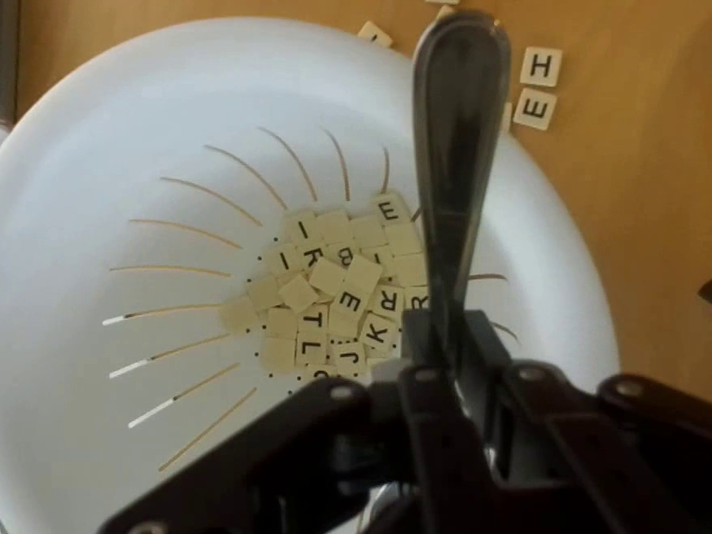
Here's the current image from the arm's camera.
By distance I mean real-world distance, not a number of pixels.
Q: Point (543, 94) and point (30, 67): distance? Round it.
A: 0.34 metres.
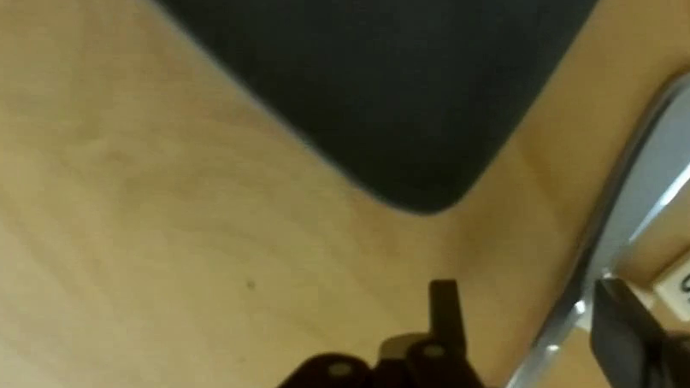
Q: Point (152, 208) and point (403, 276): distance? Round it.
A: 0.07 metres.
